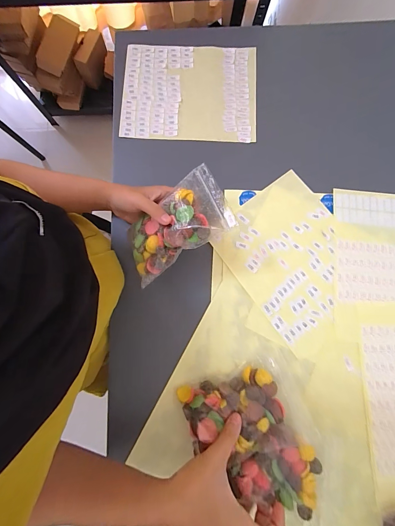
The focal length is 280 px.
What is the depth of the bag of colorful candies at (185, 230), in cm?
33.9
